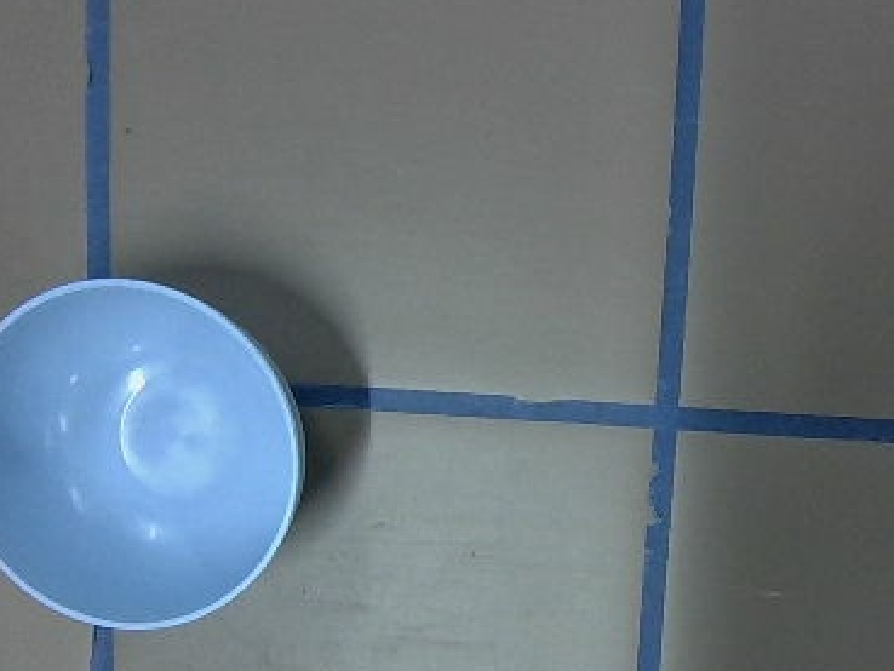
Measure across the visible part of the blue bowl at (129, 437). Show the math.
Actual size ≈ 13.1 cm
Edge pixels: (6, 572), (244, 334)
Apparent size = √((244 − 6)² + (572 − 334)²) = 337 px
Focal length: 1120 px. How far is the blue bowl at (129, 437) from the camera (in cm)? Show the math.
Distance = focal length × actual size ÷ apparent size = 1120 × 13.1 ÷ 337 = 43.5 cm
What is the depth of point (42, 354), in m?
0.447
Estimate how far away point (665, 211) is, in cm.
46.3
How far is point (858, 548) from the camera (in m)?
0.481
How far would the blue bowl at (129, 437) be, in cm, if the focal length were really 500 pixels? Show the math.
Distance = focal length × actual size ÷ apparent size = 500 × 13.1 ÷ 337 = 19.4 cm
